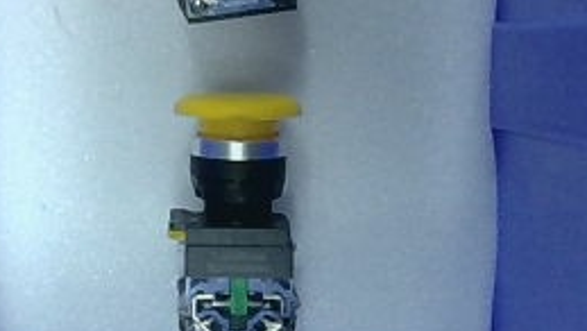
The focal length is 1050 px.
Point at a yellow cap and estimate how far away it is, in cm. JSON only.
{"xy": [227, 114], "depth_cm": 31.0}
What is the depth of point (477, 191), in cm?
34.1
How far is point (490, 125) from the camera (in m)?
0.338
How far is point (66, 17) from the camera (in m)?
0.332
